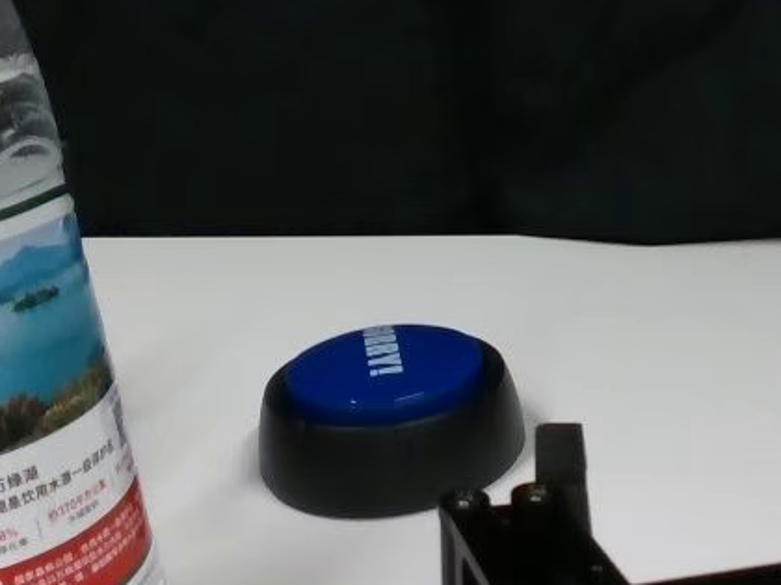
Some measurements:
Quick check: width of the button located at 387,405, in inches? 3
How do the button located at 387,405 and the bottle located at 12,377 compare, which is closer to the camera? bottle
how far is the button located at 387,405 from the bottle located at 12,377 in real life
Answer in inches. 5
